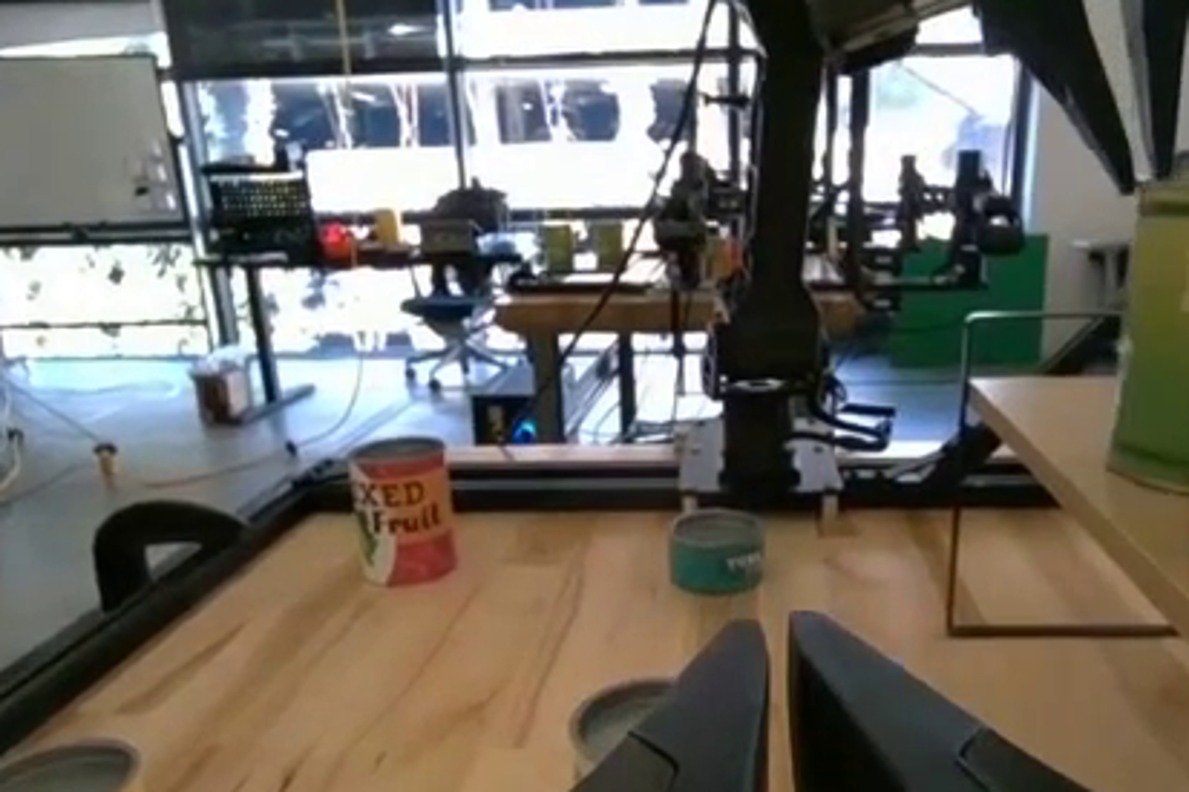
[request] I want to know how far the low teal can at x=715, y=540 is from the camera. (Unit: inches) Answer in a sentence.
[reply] The low teal can at x=715, y=540 lies at roughly 23.5 in from the camera.
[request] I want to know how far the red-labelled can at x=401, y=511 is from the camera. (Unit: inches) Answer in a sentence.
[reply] The red-labelled can at x=401, y=511 lies at roughly 24.0 in from the camera.
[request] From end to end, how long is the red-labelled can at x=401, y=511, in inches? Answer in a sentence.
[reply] The longest visible dimension of the red-labelled can at x=401, y=511 is 3.9 in.
